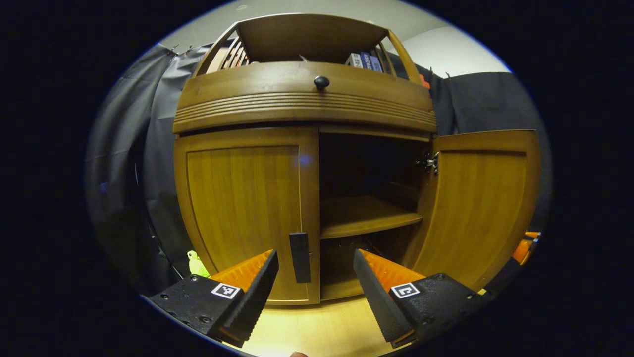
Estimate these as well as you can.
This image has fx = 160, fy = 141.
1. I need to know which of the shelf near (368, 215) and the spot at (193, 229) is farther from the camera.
The shelf near (368, 215)
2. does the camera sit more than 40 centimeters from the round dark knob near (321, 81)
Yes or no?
No
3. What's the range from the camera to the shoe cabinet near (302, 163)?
24.9 centimeters
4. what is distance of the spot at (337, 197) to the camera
55.8 centimeters
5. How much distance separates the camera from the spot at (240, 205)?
24.4 centimeters
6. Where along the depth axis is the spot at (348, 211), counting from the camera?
39.3 centimeters
